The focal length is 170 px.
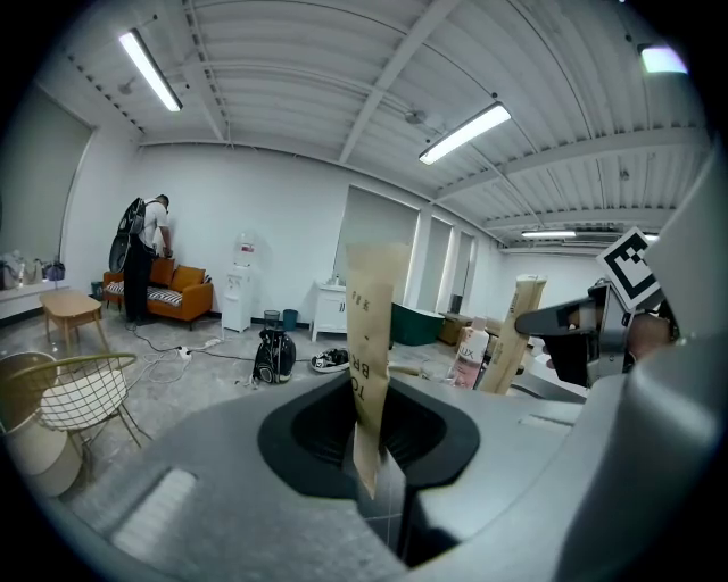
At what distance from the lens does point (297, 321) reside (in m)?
2.628

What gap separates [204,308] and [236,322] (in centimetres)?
58.3

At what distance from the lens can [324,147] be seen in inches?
87.08

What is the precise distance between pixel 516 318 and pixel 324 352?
1791 millimetres

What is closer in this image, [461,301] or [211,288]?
[211,288]

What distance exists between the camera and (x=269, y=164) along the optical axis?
213.5 cm

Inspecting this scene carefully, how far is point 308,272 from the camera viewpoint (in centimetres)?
260.7

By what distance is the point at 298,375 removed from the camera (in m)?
1.462

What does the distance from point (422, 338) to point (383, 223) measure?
2.199 m

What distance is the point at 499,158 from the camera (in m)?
1.611

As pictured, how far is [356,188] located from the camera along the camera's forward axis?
2765 millimetres

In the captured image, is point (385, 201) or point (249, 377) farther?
point (385, 201)

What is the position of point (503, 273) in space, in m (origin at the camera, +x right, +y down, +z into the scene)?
(4.277, -0.491, 4.392)

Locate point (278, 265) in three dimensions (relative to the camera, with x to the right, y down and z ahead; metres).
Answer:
(-1.281, -0.363, 2.428)

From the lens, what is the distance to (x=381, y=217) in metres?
3.009

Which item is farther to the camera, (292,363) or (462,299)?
(462,299)

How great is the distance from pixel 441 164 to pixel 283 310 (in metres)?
3.322
